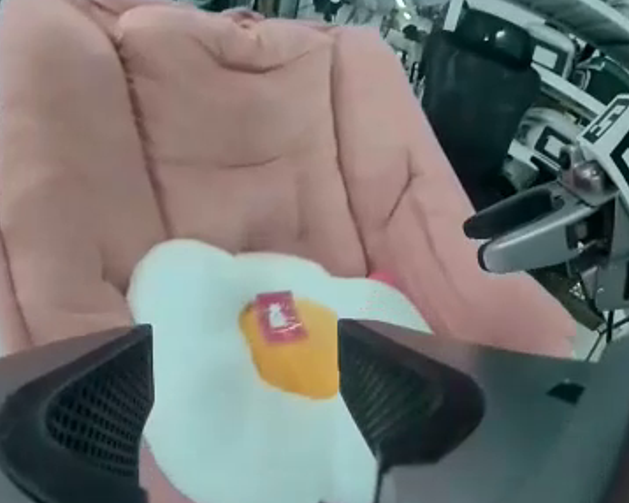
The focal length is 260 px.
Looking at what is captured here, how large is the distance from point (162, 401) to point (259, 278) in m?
0.162

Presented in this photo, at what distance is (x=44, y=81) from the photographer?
107 millimetres

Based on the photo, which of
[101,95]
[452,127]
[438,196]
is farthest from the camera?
[452,127]

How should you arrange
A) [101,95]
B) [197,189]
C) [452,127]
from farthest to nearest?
[452,127]
[197,189]
[101,95]

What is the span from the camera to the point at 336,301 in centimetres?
32.3

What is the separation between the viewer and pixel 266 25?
30.5cm

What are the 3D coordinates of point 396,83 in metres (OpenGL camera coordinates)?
(0.167, 0.300, -0.437)

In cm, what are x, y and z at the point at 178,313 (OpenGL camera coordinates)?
(-9.9, -5.1, -18.3)

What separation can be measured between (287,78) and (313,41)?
9.8cm

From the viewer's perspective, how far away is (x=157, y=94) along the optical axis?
0.745ft

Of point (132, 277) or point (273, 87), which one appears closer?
point (132, 277)

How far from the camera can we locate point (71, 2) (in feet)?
0.387

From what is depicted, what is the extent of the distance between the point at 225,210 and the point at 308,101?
22.7cm

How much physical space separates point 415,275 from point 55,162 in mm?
514

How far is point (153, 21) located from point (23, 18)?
0.484ft

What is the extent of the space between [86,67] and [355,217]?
0.474 meters

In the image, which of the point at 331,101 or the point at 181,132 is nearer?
the point at 181,132

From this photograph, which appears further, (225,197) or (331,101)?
(331,101)

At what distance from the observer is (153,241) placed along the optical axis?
0.238 meters

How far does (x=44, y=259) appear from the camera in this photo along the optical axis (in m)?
0.119

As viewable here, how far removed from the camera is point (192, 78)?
0.243m

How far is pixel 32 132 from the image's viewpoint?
10.7cm

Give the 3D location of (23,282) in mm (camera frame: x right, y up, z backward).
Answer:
(-176, -30, -105)
